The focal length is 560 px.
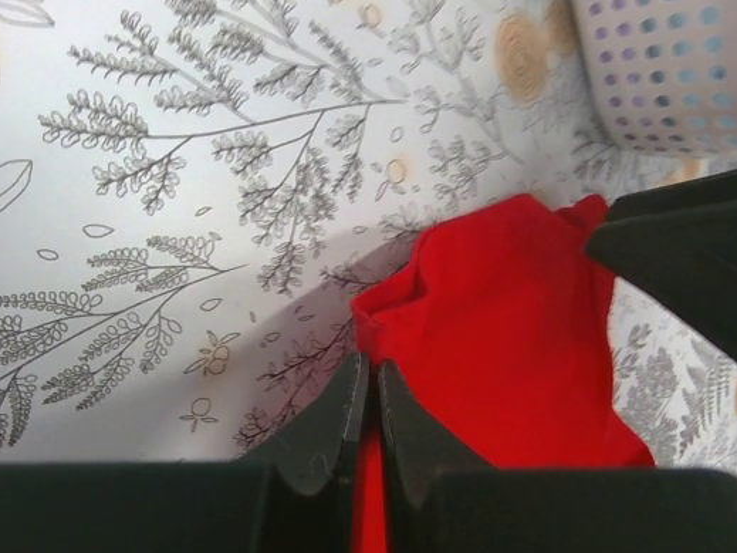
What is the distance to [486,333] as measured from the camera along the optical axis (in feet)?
0.726

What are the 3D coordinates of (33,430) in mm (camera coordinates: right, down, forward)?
(-83, 38, 136)

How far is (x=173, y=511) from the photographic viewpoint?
3.1cm

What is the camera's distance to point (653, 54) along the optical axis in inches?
9.77

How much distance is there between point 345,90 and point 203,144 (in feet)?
0.187

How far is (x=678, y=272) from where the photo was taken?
18.9 cm

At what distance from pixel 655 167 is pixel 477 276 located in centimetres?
20.1

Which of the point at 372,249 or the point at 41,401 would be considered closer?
the point at 41,401

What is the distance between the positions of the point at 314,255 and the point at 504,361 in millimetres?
95

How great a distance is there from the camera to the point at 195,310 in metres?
0.162

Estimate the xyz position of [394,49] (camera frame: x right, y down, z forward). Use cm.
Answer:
(0.9, -8.3, 20.7)

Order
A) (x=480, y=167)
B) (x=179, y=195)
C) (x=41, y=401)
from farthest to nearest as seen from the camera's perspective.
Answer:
(x=480, y=167), (x=179, y=195), (x=41, y=401)

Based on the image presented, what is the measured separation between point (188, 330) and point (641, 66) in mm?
230

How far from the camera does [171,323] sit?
15.8 cm

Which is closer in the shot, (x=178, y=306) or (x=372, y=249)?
(x=178, y=306)

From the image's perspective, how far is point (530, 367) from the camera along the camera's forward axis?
0.238 meters

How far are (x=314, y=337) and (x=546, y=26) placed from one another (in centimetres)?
19.0

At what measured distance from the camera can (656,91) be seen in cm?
25.6

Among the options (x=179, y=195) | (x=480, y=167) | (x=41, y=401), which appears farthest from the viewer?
(x=480, y=167)

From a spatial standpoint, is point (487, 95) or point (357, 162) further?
point (487, 95)

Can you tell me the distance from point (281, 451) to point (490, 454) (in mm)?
161

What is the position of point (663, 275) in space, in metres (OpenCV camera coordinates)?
(0.103, 0.000, 0.193)

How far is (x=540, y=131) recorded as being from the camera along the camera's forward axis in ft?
0.881
